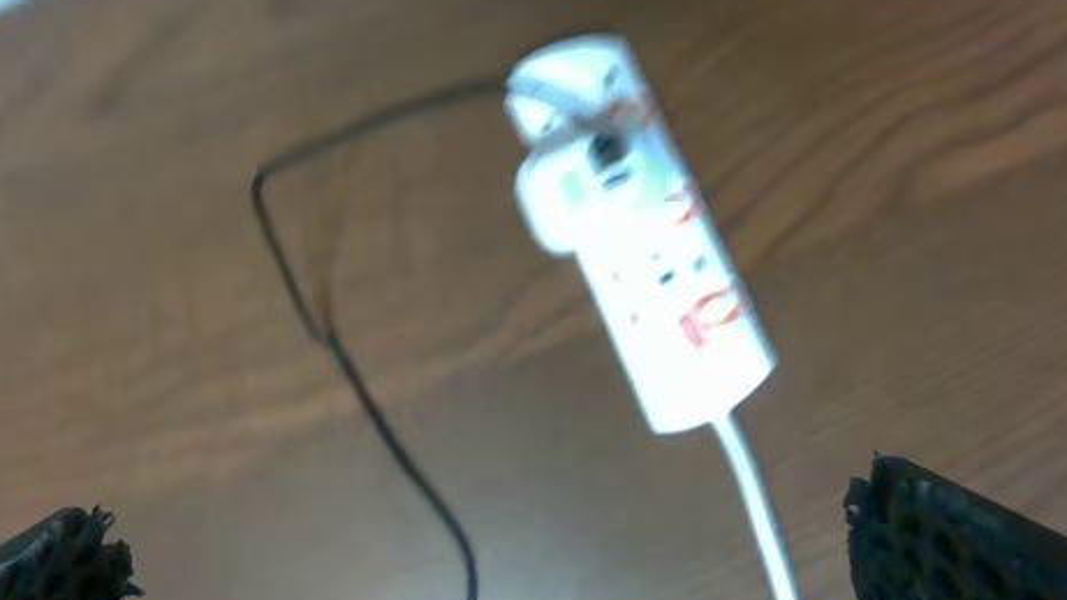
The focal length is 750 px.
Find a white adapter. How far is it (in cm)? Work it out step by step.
Pixel: (612, 205)
Edge pixels: (634, 390), (759, 329)
Size in pixels = sqrt((759 - 634)^2 + (390 - 329)^2) = 139 px
True size: about 6.8 cm
Distance = focal length * true size / size in pixels = 750 * 6.8 / 139 = 36.7 cm
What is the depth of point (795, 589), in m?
0.36
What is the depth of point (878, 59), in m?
0.39
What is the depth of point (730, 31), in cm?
40.9
